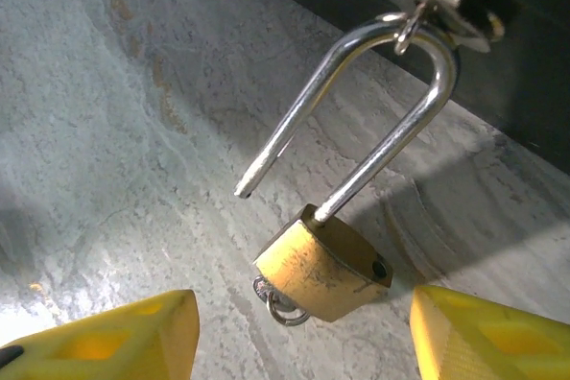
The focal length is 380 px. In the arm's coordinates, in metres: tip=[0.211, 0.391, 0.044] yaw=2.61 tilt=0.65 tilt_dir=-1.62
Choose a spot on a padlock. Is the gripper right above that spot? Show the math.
Padlock: at (322, 265)
Spot straight below the gripper: (313, 300)
Error right in the picture ≈ 0.005 m
Error up in the picture ≈ 0.010 m
Picture right, in the arm's axes = (cos(yaw), sin(yaw)) = (cos(2.61), sin(2.61)) = (-0.862, 0.507)
Picture up, in the arm's axes = (-sin(yaw), cos(yaw)) = (-0.507, -0.862)
Move = error right * picture right + error up * picture up = 0.005 * (-0.862, 0.507) + 0.010 * (-0.507, -0.862) = (-0.009, -0.006) m
New position = tip + move = (0.211, 0.391) + (-0.009, -0.006) = (0.202, 0.385) m
Distance to move = sqrt((-0.009)^2 + (-0.006)^2) = 0.011 m
Lined up (within 0.02 m)? 0.011 < 0.02, so yes
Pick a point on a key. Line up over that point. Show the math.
Key: at (278, 305)
Spot straight below the gripper: (313, 300)
Error right in the picture ≈ -0.017 m
Error up in the picture ≈ -0.007 m
Picture right, in the arm's axes = (cos(yaw), sin(yaw)) = (cos(2.61), sin(2.61)) = (-0.862, 0.507)
Picture up, in the arm's axes = (-sin(yaw), cos(yaw)) = (-0.507, -0.862)
Move = error right * picture right + error up * picture up = -0.017 * (-0.862, 0.507) + (-0.007) * (-0.507, -0.862) = (0.018, -0.003) m
New position = tip + move = (0.211, 0.391) + (0.018, -0.003) = (0.229, 0.388) m
Distance to move = sqrt(0.018^2 + (-0.003)^2) = 0.018 m
Lined up before the move (within 0.02 m)? 0.018 < 0.02, so yes
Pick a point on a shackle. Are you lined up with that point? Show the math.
Shackle: at (395, 141)
Spot straight below the gripper: (313, 300)
Error right in the picture ≈ 0.026 m
Error up in the picture ≈ 0.037 m
Picture right, in the arm's axes = (cos(yaw), sin(yaw)) = (cos(2.61), sin(2.61)) = (-0.862, 0.507)
Picture up, in the arm's axes = (-sin(yaw), cos(yaw)) = (-0.507, -0.862)
Move = error right * picture right + error up * picture up = 0.026 * (-0.862, 0.507) + 0.037 * (-0.507, -0.862) = (-0.041, -0.019) m
New position = tip + move = (0.211, 0.391) + (-0.041, -0.019) = (0.170, 0.372) m
Distance to move = sqrt((-0.041)^2 + (-0.019)^2) = 0.045 m
Lined up (within 0.02 m)? 0.045 >= 0.02, so no
